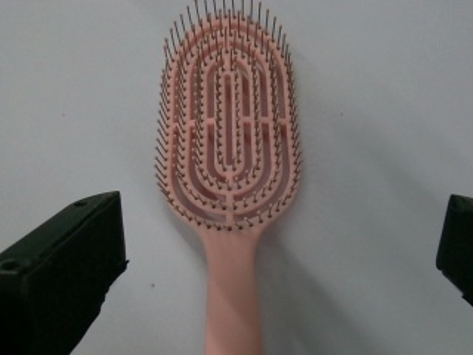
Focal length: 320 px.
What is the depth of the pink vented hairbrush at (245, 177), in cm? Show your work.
Real size ~ 7.0 cm
Edge pixels: (158, 177), (299, 177)
Apparent size = 299 - 158 = 141 px
Depth = focal length * real size / apparent size = 320 * 7.0 / 141 = 15.9 cm
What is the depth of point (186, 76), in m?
0.18
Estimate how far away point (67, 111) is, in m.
0.18
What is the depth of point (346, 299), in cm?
15.4
